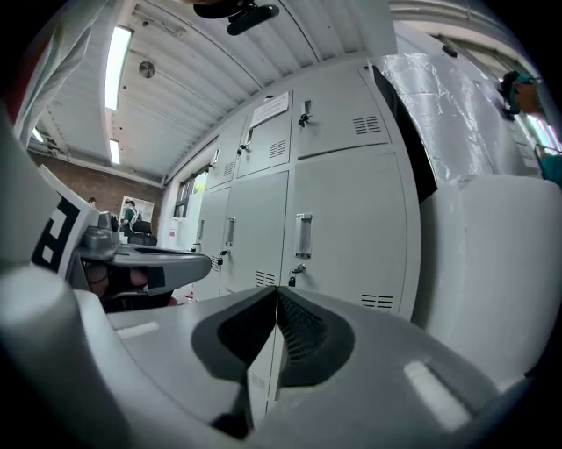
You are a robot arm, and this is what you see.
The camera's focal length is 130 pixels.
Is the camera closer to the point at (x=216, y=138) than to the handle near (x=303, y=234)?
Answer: No
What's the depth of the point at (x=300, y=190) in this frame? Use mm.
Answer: Maybe 352 millimetres.
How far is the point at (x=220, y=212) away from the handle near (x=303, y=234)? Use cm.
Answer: roughly 41.2 centimetres
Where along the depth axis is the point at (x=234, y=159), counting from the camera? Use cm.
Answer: Estimated at 58.7 centimetres.
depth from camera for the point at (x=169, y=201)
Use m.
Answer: About 3.076 metres from the camera.
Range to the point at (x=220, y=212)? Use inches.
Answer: It's roughly 22.3 inches from the lens.
